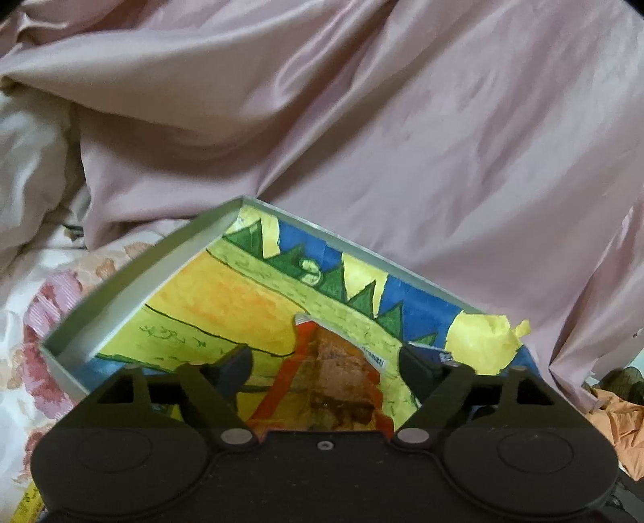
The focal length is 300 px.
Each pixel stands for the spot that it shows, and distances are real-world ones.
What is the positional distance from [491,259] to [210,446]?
0.425 metres

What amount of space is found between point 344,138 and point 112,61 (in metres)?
0.293

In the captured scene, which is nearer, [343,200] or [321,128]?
[321,128]

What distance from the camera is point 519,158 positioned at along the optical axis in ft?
0.991

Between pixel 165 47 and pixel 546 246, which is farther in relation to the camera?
pixel 546 246

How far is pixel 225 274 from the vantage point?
23.5cm

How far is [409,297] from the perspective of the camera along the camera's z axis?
1.022 ft

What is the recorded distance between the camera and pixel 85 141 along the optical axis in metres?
0.178

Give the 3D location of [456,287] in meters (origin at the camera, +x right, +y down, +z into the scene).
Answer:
(0.195, 0.016, 0.419)

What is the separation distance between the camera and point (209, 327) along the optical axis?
187mm

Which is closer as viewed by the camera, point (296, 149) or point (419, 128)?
point (296, 149)

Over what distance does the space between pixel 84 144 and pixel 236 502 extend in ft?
0.934

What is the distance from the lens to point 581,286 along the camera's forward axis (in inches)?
16.46

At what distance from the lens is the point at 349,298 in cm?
28.5

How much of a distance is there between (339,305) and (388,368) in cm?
7.5

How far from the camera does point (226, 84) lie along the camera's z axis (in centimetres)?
19.0

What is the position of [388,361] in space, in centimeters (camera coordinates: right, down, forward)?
(4.9, 6.6, 22.7)
